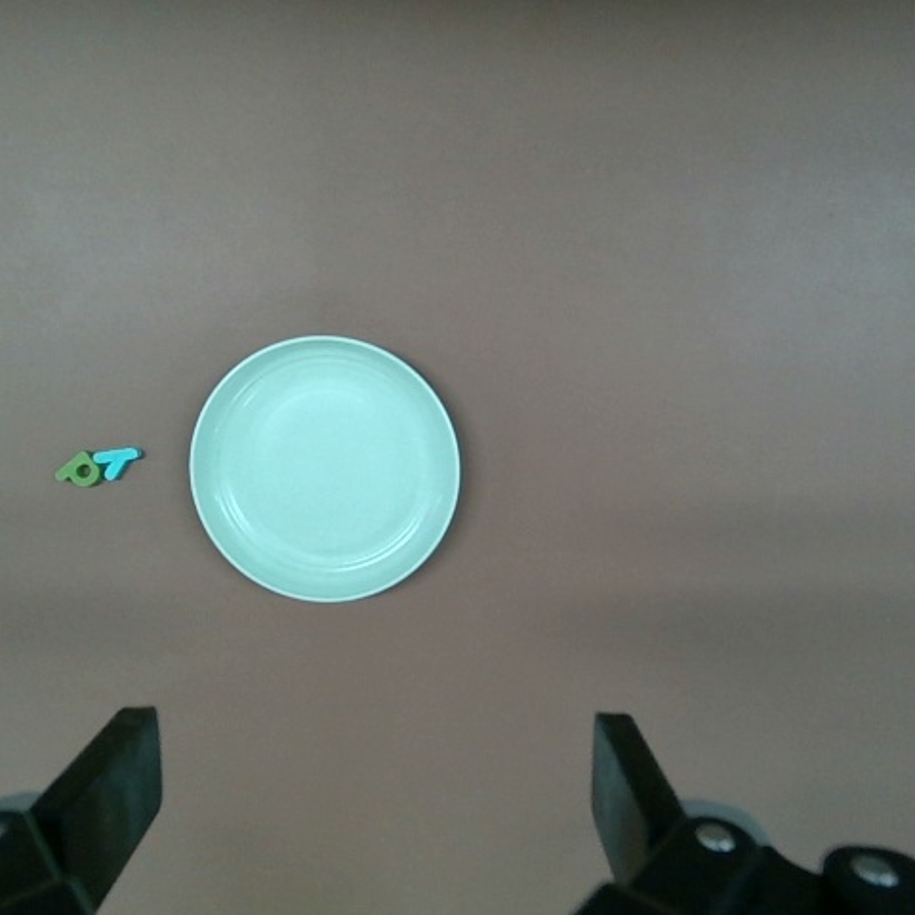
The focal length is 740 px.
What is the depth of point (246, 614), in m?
0.586
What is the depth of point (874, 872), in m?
0.095
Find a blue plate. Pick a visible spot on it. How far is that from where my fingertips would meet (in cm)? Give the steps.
Where the fingertips would meet: pixel (383, 729), depth: about 16.4 cm
Blue plate: pixel (323, 448), depth: about 55.9 cm
Forward = object depth - fingertip depth = 55.9 - 16.4 = 39.5 cm
Right of the fingertips: about -7.1 cm
Down from the fingertips: about -6.8 cm
Distance = sqrt(forward^2 + right^2 + down^2) = sqrt(39.5^2 + (-7.1)^2 + (-6.8)^2) = 40.7 cm
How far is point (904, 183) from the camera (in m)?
0.527
